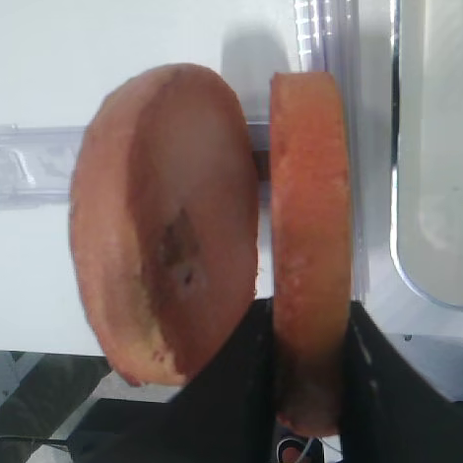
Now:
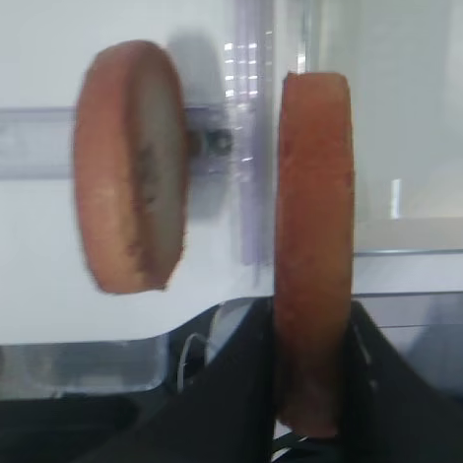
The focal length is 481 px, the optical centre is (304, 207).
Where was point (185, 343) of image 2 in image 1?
hidden
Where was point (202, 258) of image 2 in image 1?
hidden
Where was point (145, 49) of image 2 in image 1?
[168, 83]
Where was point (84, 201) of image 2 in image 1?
[91, 305]
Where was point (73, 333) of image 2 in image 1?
hidden
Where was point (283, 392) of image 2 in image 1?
on the gripper
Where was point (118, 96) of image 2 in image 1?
[124, 166]
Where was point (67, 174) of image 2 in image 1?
hidden
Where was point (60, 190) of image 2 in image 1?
hidden
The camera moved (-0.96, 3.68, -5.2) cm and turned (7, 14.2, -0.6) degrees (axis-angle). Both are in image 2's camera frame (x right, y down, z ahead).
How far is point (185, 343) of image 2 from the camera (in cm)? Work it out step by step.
Same point in image 1: hidden, so can't triangulate
Estimated depth ~ 29.6 cm
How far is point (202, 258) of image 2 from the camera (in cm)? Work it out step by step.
Same point in image 1: hidden, so can't triangulate
Estimated depth ~ 26.4 cm
